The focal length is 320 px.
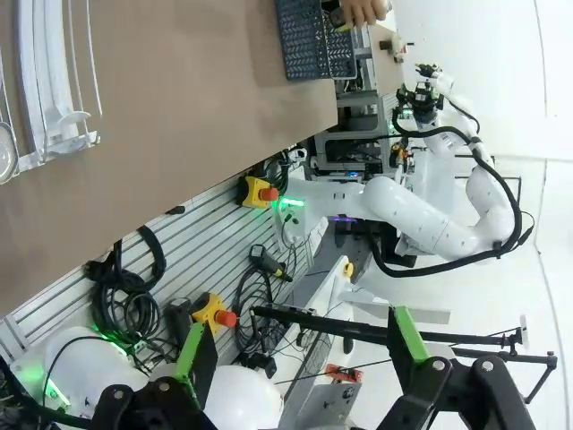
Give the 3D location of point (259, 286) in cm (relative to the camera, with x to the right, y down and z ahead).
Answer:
(-10.8, 17.2, 101.2)

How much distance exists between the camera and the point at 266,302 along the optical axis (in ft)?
3.446

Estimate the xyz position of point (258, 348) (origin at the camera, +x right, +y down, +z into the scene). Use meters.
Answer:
(-0.106, 0.356, 0.938)

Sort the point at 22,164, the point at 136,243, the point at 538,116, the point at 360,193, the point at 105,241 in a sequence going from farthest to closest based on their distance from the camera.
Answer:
the point at 538,116 > the point at 360,193 > the point at 136,243 > the point at 105,241 > the point at 22,164

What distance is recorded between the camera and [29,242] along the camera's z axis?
0.299m

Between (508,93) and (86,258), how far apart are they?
4262 millimetres

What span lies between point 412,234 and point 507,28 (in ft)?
11.975

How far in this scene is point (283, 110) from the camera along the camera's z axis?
78.1 centimetres

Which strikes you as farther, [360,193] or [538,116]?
[538,116]

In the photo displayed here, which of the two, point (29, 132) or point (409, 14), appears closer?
point (29, 132)

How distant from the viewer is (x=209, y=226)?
2.603 ft

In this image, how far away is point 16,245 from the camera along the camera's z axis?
283 mm

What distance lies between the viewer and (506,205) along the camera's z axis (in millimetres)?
757

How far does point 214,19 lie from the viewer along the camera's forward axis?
52.4cm

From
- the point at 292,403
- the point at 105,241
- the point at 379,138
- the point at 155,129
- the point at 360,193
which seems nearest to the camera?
the point at 105,241

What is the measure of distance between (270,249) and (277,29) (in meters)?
0.666

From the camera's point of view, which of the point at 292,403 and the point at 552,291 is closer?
the point at 292,403

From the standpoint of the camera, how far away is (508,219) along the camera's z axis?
71.7 cm

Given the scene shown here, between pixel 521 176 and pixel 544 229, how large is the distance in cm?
82.6

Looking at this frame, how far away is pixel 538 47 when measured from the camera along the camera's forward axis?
2.506 meters

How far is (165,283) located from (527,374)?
2341 millimetres

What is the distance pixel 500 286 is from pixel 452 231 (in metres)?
2.685

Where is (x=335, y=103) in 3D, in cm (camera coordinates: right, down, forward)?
(14.9, -45.3, 107.4)
